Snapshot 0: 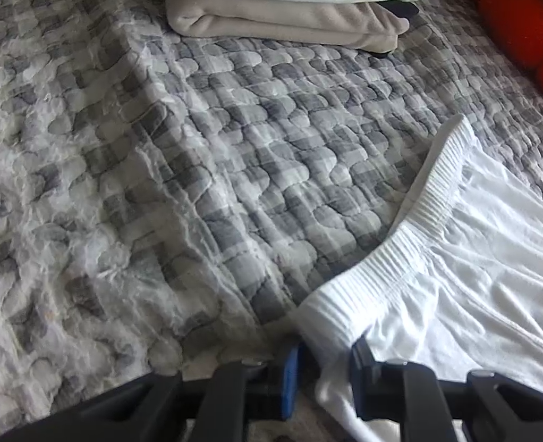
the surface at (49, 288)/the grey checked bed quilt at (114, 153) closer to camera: the surface at (49, 288)
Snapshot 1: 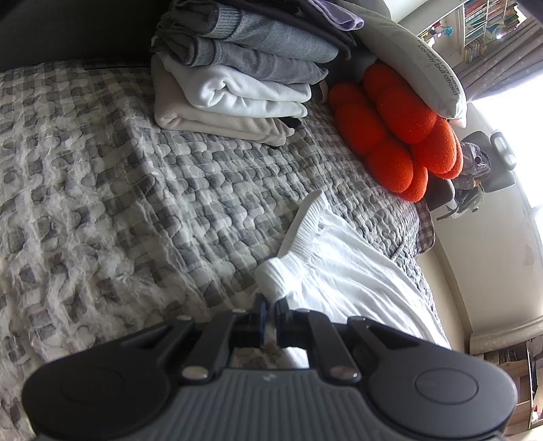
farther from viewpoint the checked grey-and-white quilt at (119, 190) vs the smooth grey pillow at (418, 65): the smooth grey pillow
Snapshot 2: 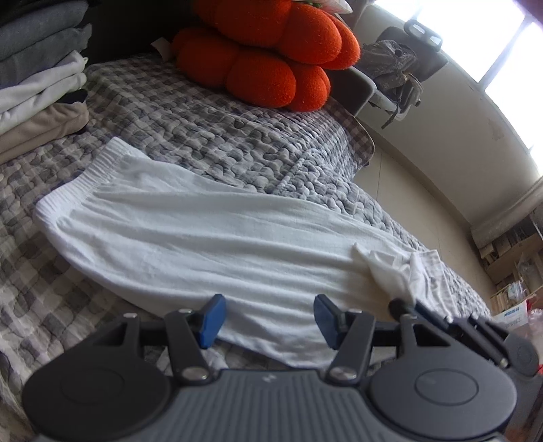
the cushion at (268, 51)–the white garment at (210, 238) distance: 38.5 cm
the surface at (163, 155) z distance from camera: 25.3 cm
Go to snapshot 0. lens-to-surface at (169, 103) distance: 19.2 cm
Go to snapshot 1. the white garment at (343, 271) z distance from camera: 28.8 cm
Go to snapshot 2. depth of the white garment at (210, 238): 19.5 cm
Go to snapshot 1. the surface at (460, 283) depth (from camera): 185.3 cm
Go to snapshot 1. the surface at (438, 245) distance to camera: 191.6 cm
